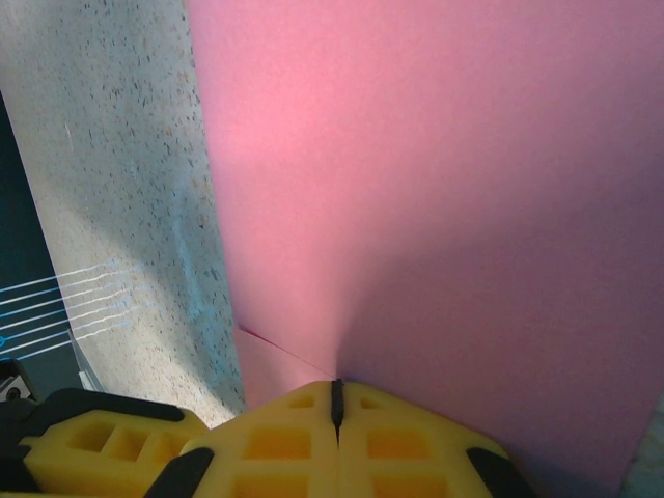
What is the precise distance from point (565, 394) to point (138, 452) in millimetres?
113

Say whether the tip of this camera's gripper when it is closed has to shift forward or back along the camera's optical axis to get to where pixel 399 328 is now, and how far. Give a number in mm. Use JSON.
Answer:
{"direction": "back", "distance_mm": 17}

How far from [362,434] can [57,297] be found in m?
0.672

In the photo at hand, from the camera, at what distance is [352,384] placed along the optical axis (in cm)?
8.7

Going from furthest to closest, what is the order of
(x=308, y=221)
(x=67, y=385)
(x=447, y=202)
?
(x=67, y=385) > (x=308, y=221) > (x=447, y=202)

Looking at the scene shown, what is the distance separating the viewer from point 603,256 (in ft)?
0.155

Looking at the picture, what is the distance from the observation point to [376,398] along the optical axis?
80 millimetres

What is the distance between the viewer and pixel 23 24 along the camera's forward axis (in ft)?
0.884

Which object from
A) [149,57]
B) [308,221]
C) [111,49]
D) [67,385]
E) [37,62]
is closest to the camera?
[308,221]

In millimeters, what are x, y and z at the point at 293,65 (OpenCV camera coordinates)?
(-8, -36, 78)

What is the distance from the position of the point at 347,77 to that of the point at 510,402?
0.059 metres

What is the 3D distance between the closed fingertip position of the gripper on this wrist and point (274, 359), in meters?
0.031

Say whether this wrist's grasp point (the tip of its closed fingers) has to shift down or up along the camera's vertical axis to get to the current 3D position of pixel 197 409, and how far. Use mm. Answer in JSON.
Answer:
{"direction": "down", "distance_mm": 41}

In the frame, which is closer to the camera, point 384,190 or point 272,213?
point 384,190

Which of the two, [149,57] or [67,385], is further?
[67,385]

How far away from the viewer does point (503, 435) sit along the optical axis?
0.213 feet

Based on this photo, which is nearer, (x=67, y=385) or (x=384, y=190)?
(x=384, y=190)

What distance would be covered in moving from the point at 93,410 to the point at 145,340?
0.128m

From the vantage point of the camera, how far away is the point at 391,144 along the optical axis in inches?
2.58

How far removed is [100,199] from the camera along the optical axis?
0.235 metres

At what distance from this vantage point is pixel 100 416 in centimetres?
11.6

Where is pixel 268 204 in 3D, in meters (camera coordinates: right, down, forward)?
(-0.016, -0.012, 0.098)

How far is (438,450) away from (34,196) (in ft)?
1.988

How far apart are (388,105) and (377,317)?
0.039m

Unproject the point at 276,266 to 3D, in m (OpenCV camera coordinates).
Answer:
(-0.014, 0.003, 0.102)

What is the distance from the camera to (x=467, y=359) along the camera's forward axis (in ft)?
0.217

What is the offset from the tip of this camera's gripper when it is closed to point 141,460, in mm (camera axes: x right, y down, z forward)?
(-52, 20, 14)
